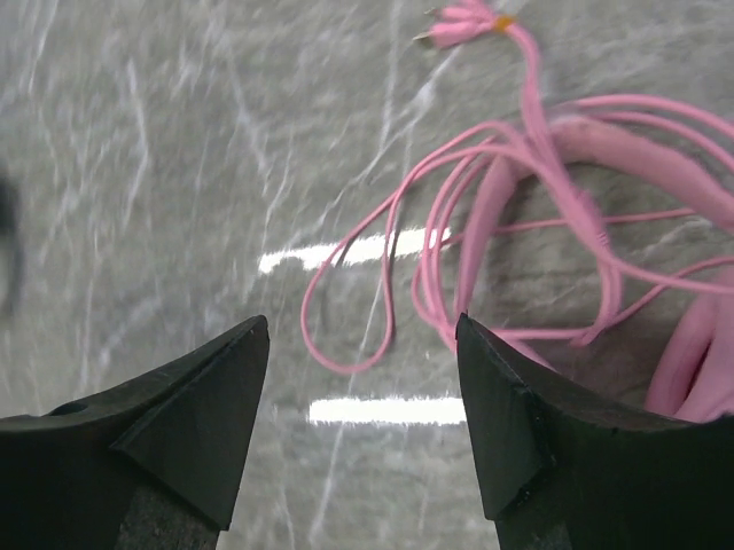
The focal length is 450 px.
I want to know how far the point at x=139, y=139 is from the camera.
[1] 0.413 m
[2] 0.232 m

1

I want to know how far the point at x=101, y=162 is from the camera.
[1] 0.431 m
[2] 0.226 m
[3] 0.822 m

1

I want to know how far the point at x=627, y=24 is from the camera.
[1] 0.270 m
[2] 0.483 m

1

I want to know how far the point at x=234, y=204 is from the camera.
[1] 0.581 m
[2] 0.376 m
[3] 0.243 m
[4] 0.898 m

2

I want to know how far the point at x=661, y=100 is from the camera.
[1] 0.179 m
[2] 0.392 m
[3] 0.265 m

3

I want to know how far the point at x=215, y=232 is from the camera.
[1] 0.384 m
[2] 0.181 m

1

